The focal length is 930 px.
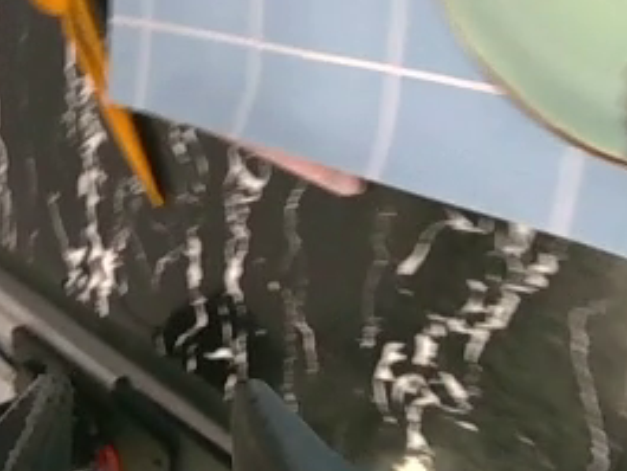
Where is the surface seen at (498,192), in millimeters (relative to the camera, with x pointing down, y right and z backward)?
(-16, 67, -363)

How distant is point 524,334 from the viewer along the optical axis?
1.218 feet

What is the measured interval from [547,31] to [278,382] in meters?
0.236

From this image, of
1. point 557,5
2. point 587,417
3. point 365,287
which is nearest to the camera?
point 557,5

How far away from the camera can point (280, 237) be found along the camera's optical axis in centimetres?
45.8

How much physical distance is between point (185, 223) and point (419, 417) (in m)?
0.172

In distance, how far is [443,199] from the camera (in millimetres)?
382

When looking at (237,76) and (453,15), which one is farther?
(237,76)

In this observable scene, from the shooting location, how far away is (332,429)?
0.462 meters

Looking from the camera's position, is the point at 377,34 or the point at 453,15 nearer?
the point at 453,15

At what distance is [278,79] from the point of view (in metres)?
0.433

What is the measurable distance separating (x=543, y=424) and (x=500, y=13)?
0.515 ft

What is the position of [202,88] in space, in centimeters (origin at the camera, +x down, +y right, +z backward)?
(-7.4, -5.7, -47.1)

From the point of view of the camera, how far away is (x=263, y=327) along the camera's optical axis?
481mm

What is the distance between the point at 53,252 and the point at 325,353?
260 millimetres

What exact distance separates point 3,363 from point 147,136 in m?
0.302

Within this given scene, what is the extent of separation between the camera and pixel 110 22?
51.8 cm

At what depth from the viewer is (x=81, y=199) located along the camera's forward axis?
0.586m

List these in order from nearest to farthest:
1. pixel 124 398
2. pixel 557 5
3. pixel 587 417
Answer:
pixel 557 5 < pixel 587 417 < pixel 124 398

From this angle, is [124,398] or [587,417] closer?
[587,417]

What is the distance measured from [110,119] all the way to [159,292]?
0.105m

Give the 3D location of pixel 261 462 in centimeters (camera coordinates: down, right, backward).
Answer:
(2.7, -0.6, -11.0)

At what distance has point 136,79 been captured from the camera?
0.502 meters
